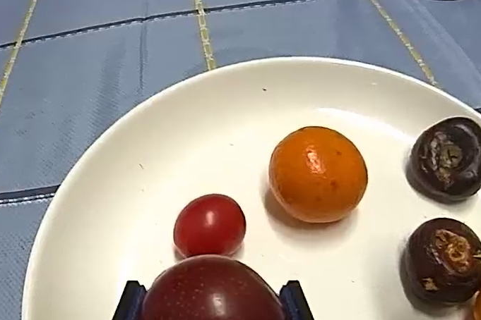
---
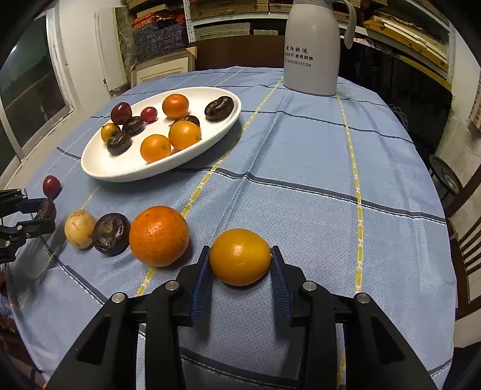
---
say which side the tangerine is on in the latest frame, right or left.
left
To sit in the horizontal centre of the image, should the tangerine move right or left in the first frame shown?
left
